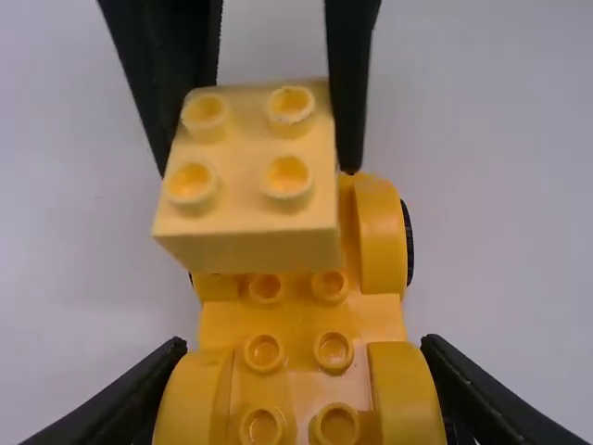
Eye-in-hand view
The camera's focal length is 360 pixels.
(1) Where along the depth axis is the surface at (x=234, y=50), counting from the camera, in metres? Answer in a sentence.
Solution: The surface at (x=234, y=50) sits 0.19m from the camera.
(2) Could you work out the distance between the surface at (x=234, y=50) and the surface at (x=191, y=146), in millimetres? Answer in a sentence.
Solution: The actual distance between the surface at (x=234, y=50) and the surface at (x=191, y=146) is close to 148mm.
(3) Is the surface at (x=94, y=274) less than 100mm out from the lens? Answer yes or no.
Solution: No
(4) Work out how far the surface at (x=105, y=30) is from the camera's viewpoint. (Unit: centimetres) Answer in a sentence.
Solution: Relative to the camera, the surface at (x=105, y=30) sits at a depth of 22cm.
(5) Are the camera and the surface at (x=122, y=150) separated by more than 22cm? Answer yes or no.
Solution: No
